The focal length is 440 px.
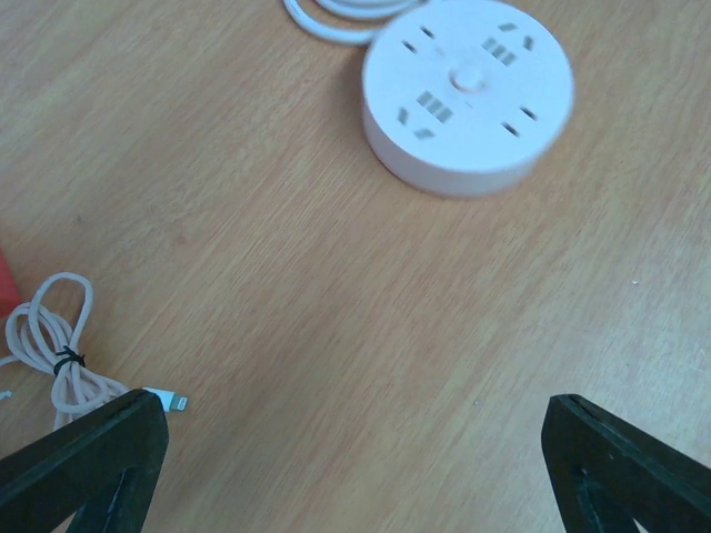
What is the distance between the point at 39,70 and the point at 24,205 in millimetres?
87

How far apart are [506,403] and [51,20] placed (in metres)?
0.338

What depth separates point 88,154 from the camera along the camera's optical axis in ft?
0.783

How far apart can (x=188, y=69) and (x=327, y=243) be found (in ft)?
0.447

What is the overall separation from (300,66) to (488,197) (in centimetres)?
13.0

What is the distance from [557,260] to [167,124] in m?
0.219

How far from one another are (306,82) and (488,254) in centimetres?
13.9

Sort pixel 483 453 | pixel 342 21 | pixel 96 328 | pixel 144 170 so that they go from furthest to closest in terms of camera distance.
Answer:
pixel 342 21 → pixel 144 170 → pixel 96 328 → pixel 483 453

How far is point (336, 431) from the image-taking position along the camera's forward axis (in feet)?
0.639

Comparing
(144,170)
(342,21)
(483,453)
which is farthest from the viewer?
(342,21)

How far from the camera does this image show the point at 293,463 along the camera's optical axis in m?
0.192

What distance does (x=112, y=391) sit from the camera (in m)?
0.190

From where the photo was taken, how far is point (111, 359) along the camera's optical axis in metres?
0.208

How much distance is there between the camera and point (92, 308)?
0.215m

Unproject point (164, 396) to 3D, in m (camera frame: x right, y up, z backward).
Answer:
(-0.085, -0.061, -0.197)

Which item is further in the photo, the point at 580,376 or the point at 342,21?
the point at 342,21

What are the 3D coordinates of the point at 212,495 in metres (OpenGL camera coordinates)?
(-0.061, -0.102, -0.190)

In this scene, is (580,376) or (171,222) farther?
(171,222)

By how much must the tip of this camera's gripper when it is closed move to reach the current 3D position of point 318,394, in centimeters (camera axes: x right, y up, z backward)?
(-1.6, -2.7, -10.4)

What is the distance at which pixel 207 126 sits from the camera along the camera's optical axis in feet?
0.789

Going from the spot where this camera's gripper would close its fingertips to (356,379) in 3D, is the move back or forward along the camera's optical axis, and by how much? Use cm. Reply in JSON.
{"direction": "forward", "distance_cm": 10.5}

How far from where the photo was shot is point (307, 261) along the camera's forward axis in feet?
0.712

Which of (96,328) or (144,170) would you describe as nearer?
(96,328)

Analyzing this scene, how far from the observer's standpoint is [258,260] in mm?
218

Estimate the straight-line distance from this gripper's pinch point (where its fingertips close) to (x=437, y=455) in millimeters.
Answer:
114

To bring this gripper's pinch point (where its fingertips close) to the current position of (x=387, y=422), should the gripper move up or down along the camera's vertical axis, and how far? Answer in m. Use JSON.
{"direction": "down", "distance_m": 0.038}

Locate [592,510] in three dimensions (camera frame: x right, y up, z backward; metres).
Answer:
(0.044, -0.045, -0.079)
